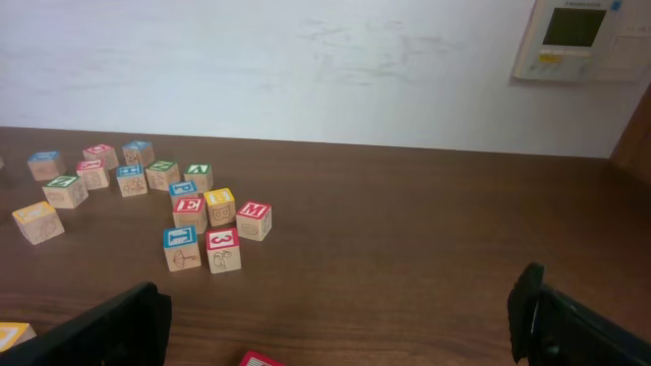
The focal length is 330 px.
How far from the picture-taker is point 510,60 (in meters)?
0.553

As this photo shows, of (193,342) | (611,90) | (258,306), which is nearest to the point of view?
(193,342)

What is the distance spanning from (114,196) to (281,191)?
22.0 cm

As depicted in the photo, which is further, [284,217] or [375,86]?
[375,86]

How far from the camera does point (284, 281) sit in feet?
1.057

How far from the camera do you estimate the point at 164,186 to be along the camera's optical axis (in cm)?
45.1

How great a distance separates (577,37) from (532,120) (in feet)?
0.475

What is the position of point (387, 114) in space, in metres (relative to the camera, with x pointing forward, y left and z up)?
(0.601, -0.117, 0.123)

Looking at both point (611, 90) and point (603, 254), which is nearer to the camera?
point (603, 254)

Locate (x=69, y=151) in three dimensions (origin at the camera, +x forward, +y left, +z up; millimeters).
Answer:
(540, 417, 49)

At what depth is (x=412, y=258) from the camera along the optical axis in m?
0.360

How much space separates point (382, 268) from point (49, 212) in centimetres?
36.1

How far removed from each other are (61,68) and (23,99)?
10.4 centimetres

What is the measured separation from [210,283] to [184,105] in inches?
15.35

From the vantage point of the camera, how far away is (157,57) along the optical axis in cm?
55.2

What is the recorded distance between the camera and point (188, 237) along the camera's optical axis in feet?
1.062

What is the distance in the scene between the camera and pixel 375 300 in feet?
1.011

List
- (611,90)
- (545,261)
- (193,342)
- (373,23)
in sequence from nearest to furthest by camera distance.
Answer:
1. (193,342)
2. (545,261)
3. (373,23)
4. (611,90)

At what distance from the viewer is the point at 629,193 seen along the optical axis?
1.695 ft

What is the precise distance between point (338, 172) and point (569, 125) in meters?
0.449

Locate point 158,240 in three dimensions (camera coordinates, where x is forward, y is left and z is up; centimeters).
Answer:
(36.5, 18.3, -6.5)

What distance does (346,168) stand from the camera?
0.542m

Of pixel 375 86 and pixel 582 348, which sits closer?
pixel 582 348
